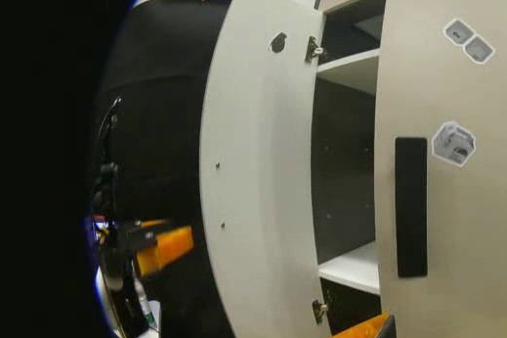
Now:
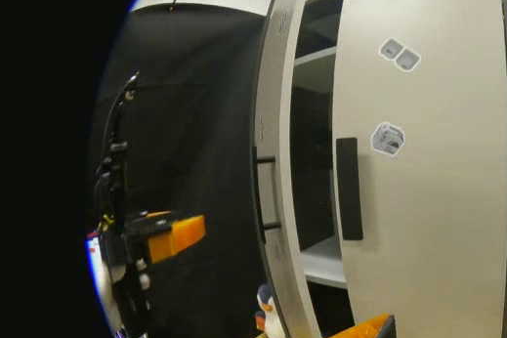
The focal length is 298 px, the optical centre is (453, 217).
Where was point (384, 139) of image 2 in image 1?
[449, 143]
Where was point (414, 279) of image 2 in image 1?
[470, 291]
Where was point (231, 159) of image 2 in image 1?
hidden
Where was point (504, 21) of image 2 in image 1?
out of view
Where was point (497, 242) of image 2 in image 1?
out of view
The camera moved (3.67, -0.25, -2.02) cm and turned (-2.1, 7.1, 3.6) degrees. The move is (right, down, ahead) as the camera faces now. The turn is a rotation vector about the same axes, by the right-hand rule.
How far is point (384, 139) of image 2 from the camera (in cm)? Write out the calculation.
Same point in image 1: (449, 143)
Lens distortion: too large to triangulate
Depth by eye ≈ 37.5 cm
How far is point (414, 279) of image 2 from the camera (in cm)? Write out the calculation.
Same point in image 1: (470, 291)
Lens distortion: too large to triangulate
Depth by eye ≈ 42.5 cm
